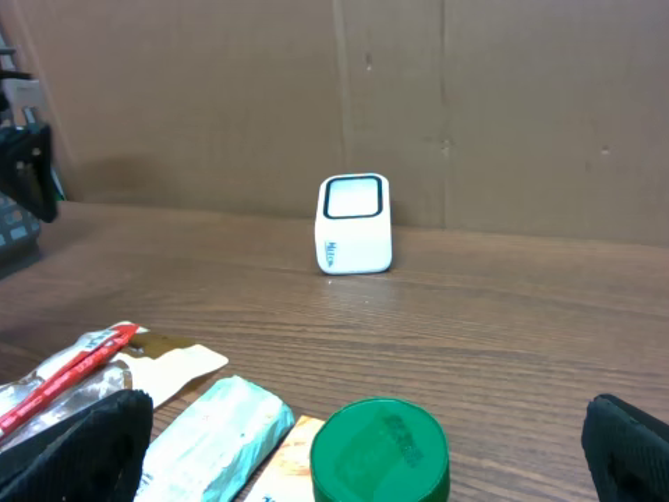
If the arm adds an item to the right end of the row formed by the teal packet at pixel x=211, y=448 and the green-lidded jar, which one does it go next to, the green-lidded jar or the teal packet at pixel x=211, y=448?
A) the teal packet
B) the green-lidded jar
B
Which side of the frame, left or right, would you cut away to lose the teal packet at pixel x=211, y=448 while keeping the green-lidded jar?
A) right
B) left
B
